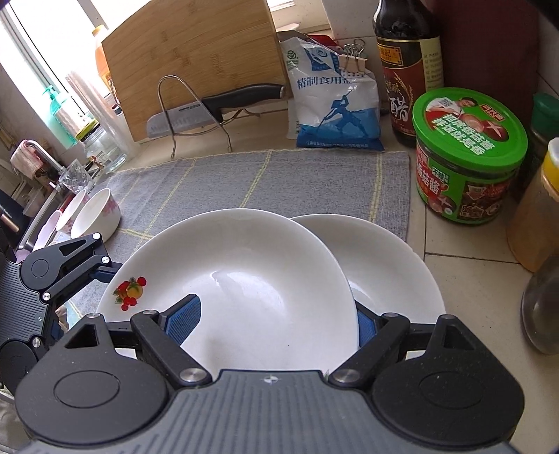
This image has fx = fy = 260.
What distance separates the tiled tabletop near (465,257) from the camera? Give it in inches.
Its depth is about 6.6 inches.
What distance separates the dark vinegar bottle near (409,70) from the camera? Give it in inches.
Its depth is about 7.0 inches.
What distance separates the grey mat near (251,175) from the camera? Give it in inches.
Its depth is about 12.8 inches.
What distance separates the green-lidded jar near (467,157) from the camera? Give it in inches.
Its depth is about 5.2 inches.
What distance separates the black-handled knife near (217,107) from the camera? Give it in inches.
Its depth is about 13.6 inches.
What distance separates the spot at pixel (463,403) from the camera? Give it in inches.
Its depth is about 1.4 inches.
